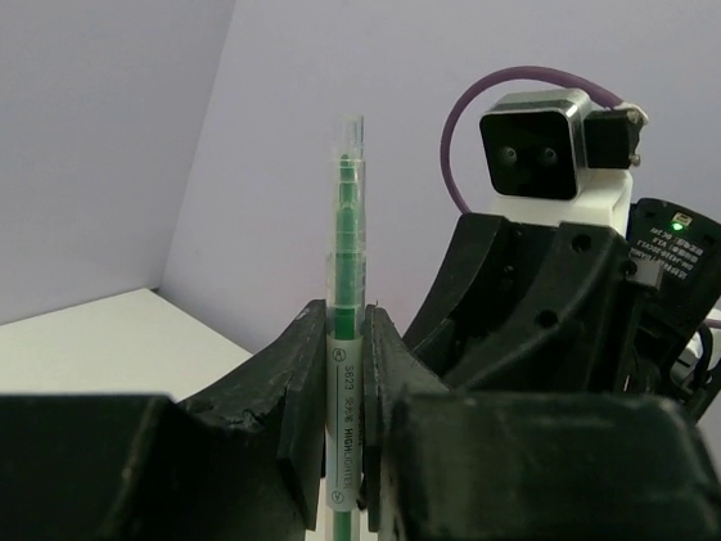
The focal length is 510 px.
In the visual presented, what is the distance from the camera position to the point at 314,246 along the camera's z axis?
0.871m

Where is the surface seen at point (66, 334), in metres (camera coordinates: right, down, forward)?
(-0.449, 0.098, 0.771)

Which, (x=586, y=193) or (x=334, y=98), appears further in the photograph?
(x=334, y=98)

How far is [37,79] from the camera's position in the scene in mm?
615

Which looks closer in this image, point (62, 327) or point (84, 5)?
point (84, 5)

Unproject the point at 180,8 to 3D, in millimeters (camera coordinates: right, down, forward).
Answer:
(-270, -393, 745)

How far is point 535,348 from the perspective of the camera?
15.8cm

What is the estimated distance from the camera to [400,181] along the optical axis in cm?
79.1

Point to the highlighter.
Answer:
(346, 243)

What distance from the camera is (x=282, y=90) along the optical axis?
838mm

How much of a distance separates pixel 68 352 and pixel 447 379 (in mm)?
744

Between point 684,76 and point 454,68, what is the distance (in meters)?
0.294

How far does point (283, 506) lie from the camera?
0.077 metres

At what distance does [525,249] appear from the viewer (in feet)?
0.679

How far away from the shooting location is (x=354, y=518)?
0.459ft

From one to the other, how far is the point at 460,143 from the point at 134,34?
48.9cm

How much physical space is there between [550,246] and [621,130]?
58 millimetres

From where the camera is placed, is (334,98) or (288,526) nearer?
(288,526)
